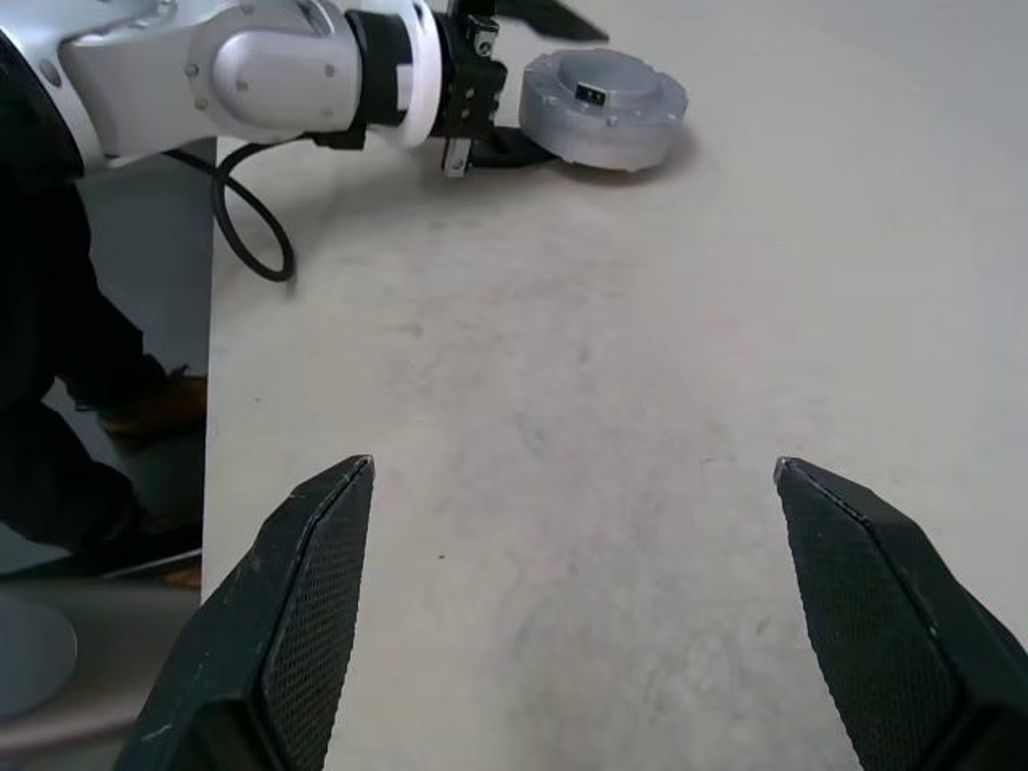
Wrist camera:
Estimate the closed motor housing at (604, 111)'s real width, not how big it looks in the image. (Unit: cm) I'd estimate 8.4 centimeters.
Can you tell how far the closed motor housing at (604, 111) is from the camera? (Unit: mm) Around 316 millimeters.
